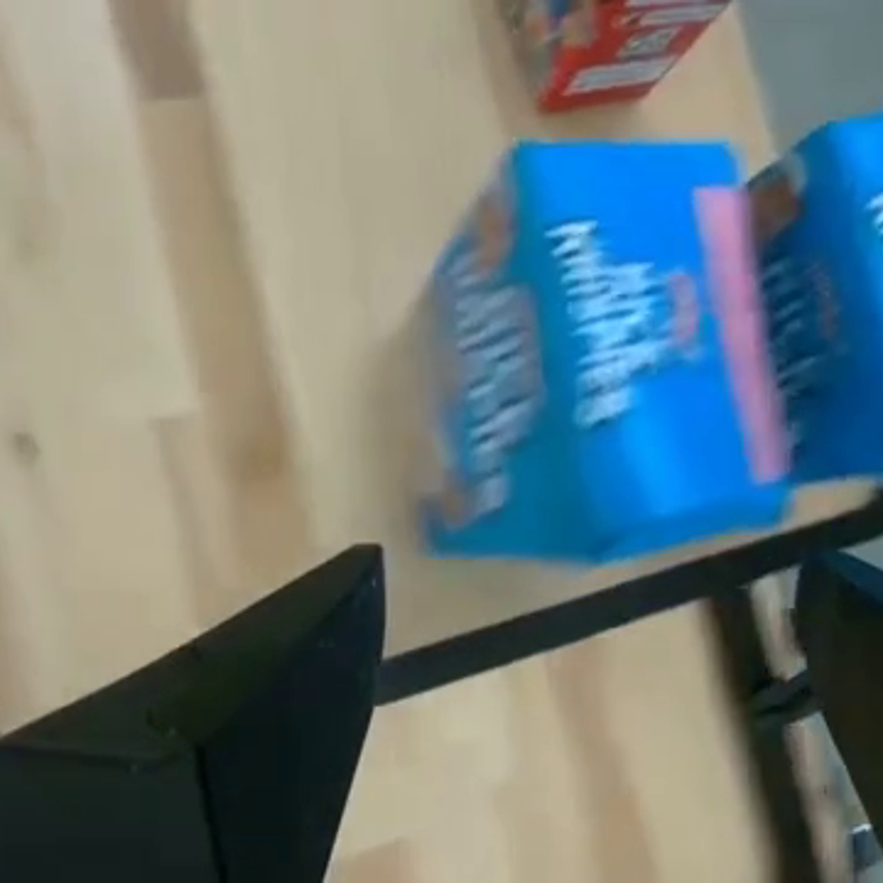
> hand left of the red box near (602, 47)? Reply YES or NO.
YES
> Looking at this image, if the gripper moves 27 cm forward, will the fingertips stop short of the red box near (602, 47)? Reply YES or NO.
NO
